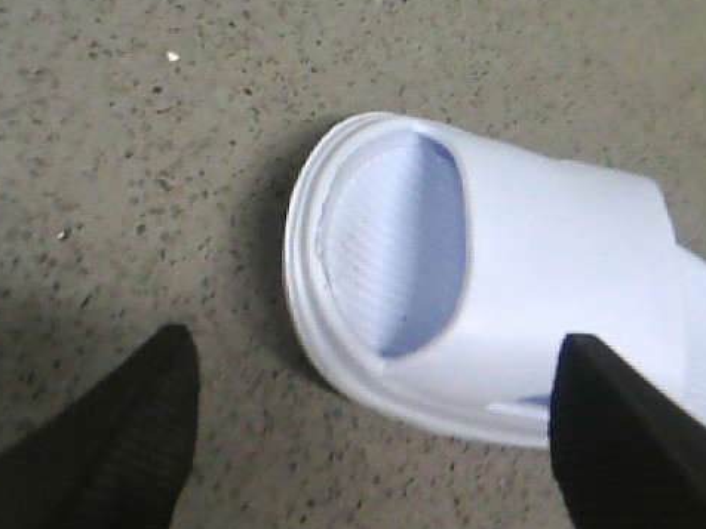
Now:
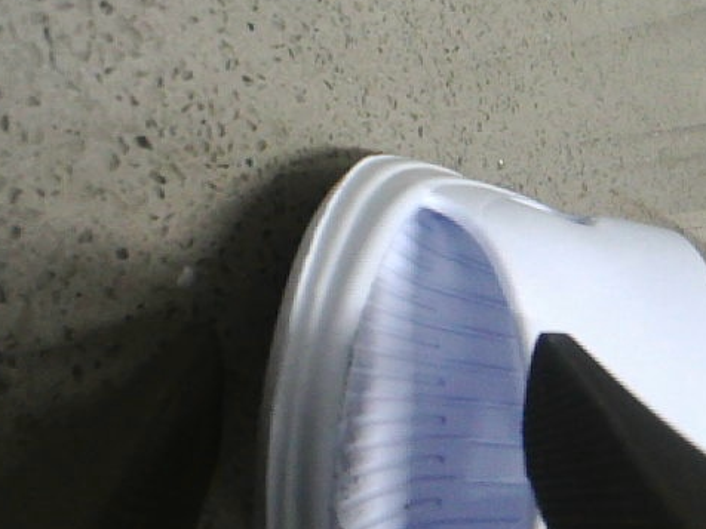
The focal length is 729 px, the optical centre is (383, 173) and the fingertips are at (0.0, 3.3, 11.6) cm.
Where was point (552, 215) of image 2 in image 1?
[523, 151]
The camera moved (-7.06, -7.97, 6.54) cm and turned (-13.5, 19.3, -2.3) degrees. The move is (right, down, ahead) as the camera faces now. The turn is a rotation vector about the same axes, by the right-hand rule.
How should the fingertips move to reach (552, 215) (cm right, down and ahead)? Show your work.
Match in image 1: (523, 151)
Lens distortion: small
Corrected for the turn = (523, 151) rotated by (13.5, -19.3, 2.3) degrees = (279, -25)
Parallax in x = 279 - 552 = -273 px
Pixels from centre = 279 - 383 = -104 px
Depth = (focal length × move right - pixels from centre × move ahead) / parallax = (729 × (-7.06) - (-104) × 6.54) / (-273) = (-5146.74 - (-680.16)) / (-273) = -4466.58 / (-273) = 16.4 cm
Right of the camera = (x - centre x) × depth / focal length = (552 - 383) × 16.4 / 729 = 3.8 cm
Down from the camera = (y - centre y) × depth / focal length = (215 - 173) × 16.4 / 729 = 0.9 cm
From the fingertips = (right, down, depth) - fingertips = (3.8, 0.9, 16.4) - (0.0, 3.3, 11.6) = (3.8, -2.4, 4.8) cm
Between the fingers? no
